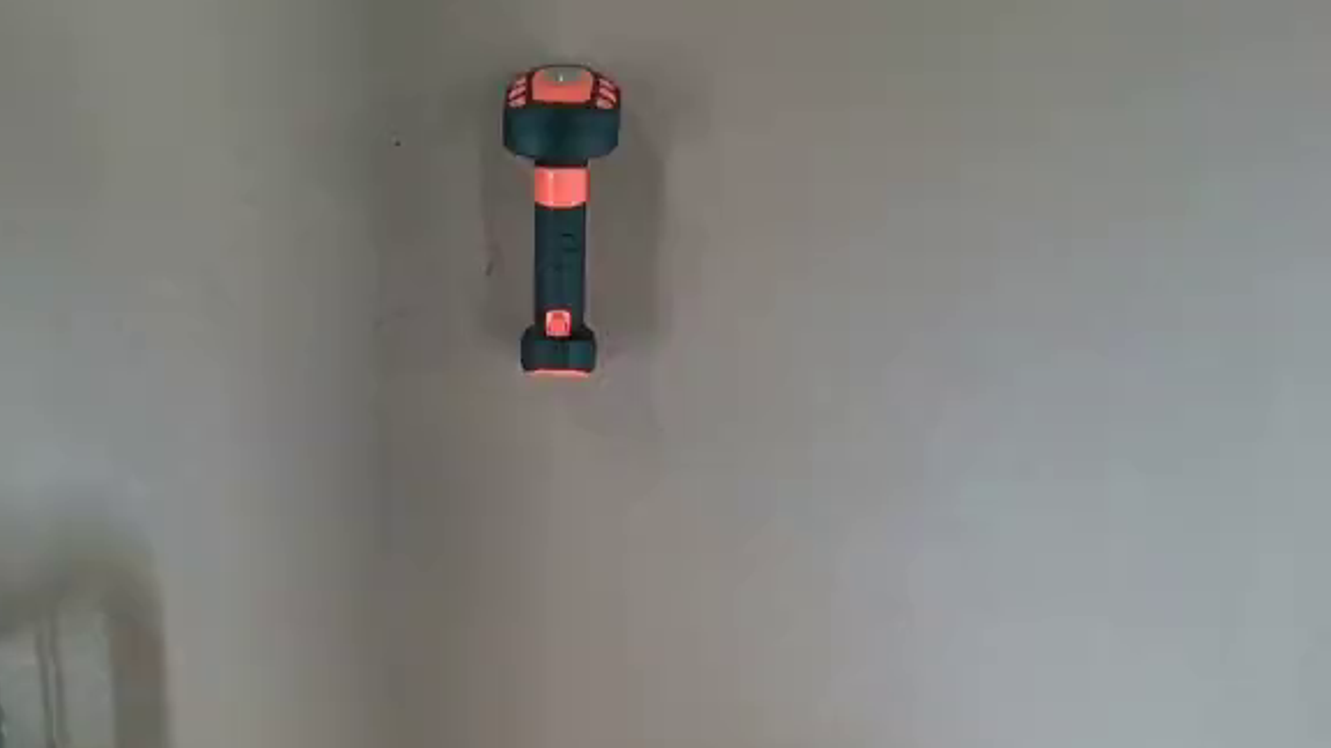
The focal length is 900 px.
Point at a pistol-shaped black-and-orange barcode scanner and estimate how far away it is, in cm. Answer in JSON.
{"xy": [561, 110], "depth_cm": 51.0}
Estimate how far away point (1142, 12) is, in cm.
57.2
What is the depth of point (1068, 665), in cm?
67.6
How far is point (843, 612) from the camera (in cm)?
66.5
